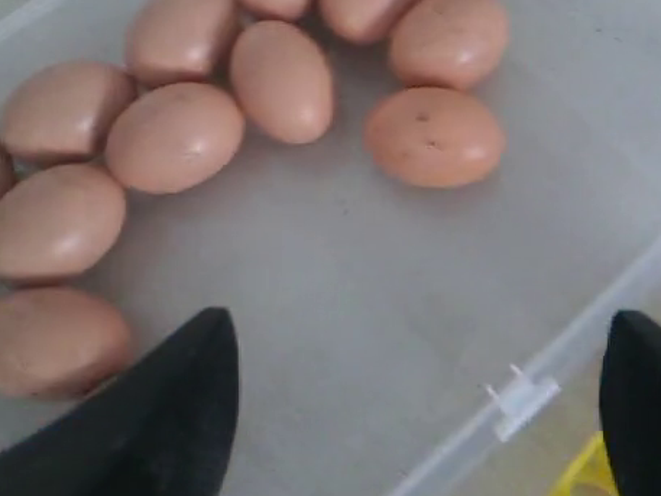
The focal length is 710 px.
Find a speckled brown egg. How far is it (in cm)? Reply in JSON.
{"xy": [44, 343], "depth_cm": 25.5}
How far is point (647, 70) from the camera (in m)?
0.348
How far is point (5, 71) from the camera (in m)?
0.349
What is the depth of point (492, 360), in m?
0.298
